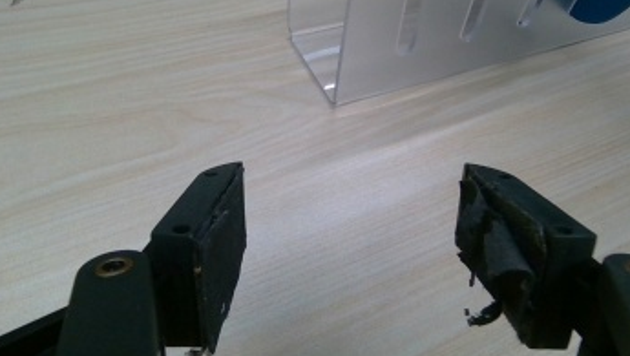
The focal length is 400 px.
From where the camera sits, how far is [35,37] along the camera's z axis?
0.740 feet

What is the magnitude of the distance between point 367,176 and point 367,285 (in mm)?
53

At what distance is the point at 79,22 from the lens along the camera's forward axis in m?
0.23

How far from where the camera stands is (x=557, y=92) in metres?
0.23

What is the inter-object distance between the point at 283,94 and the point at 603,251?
0.17 meters

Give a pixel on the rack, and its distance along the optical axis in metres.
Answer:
(408, 37), 0.186 metres

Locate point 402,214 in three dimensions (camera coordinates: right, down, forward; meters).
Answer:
(0.039, 0.016, 0.174)

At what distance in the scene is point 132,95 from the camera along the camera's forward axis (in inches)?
8.05

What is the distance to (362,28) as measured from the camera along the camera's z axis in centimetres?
17.1

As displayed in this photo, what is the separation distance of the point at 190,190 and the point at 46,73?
0.18m

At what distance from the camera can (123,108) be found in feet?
0.65

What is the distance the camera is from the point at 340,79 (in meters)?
0.19

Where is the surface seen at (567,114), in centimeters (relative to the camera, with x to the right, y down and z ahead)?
(14.1, -3.6, 21.9)

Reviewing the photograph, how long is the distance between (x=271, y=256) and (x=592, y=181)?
0.526ft

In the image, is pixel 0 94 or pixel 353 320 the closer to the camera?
pixel 353 320

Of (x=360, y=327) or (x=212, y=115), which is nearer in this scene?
(x=360, y=327)

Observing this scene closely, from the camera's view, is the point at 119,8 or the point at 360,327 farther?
the point at 119,8

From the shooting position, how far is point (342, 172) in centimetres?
18.5
